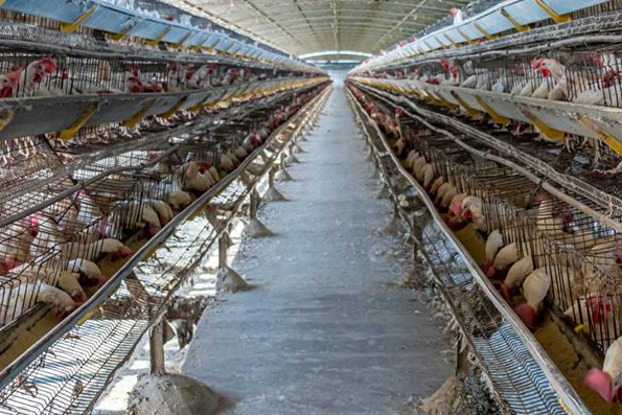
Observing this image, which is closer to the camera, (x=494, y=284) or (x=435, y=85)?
(x=494, y=284)

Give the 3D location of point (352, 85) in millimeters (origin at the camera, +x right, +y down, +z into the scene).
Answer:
(2292, -6725, 35942)

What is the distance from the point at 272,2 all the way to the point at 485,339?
19.3 m

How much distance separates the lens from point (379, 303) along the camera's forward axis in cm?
479

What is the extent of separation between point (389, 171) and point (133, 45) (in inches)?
134

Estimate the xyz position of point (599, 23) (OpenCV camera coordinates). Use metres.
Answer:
(1.80, -1.15, 4.09)

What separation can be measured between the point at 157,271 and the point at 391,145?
479 centimetres

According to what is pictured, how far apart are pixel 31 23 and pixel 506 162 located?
4.38 metres

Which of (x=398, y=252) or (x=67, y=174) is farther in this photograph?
(x=398, y=252)

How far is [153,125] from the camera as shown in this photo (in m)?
8.66

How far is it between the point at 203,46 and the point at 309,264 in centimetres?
722

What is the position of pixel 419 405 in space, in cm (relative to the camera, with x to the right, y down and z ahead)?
(54, 99, 334)

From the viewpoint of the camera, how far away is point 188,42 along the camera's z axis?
10608 millimetres

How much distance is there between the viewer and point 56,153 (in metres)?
5.13

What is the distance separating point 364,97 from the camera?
2178cm

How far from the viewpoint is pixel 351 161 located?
11815 mm

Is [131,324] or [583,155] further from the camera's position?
[583,155]

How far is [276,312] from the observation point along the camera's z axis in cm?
468

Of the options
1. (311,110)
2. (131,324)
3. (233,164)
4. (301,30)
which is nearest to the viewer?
(131,324)

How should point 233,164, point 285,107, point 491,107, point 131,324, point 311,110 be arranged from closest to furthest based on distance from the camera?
point 131,324 → point 491,107 → point 233,164 → point 285,107 → point 311,110

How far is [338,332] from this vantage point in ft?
14.1

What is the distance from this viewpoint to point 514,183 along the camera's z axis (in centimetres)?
525

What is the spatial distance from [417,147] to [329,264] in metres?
2.83
